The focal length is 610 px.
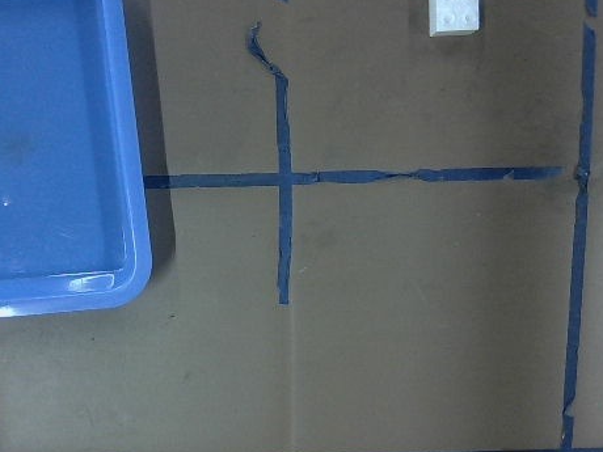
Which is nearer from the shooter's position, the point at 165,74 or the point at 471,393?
the point at 165,74

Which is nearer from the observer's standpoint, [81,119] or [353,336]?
[81,119]

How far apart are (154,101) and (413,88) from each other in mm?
201

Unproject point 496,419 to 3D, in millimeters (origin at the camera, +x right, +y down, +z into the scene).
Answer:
(164, 164, 516)

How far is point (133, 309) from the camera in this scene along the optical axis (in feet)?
1.59

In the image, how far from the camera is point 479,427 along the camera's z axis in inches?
20.31

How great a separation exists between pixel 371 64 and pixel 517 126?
0.12 meters

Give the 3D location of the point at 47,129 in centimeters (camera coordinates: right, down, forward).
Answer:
(-19.7, -7.6, 46.4)

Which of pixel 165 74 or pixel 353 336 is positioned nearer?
pixel 165 74

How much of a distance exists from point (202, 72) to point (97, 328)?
0.22 meters

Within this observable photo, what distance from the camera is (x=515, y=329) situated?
1.666 feet

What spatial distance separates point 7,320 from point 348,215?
0.949 feet

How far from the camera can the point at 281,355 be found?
49.7cm

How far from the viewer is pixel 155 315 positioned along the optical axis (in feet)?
1.59

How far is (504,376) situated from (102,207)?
0.36 m

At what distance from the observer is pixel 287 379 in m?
0.50

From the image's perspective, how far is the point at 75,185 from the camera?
47.0 cm

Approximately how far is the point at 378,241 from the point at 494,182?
0.10 m

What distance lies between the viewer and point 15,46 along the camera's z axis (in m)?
0.46

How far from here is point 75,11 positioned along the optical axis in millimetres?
455

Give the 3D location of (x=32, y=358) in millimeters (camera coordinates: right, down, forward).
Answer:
(-222, 109, 485)
